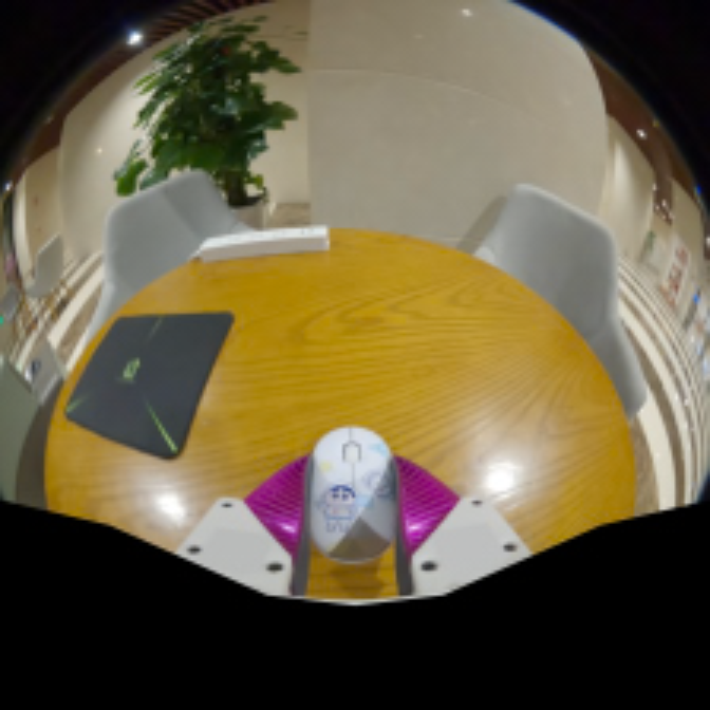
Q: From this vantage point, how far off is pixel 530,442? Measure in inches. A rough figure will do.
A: Roughly 8in
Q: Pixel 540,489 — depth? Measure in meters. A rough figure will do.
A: Roughly 0.18m
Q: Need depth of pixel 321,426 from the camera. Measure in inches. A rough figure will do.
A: Roughly 9in
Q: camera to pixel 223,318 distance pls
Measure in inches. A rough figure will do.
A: Roughly 13in
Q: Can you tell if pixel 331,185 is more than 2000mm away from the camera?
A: Nope
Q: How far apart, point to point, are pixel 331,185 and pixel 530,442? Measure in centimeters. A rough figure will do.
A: Roughly 87cm
